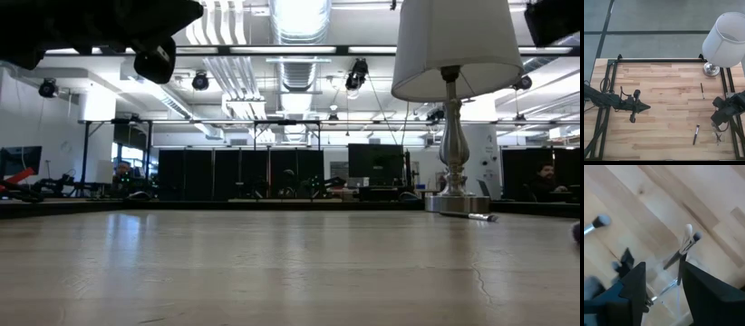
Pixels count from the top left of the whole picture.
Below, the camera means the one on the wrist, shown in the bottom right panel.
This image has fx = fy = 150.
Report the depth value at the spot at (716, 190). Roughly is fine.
203 millimetres

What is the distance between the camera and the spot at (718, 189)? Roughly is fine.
203 millimetres

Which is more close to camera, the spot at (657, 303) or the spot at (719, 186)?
The spot at (719, 186)

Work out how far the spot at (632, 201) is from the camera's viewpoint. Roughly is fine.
215 millimetres

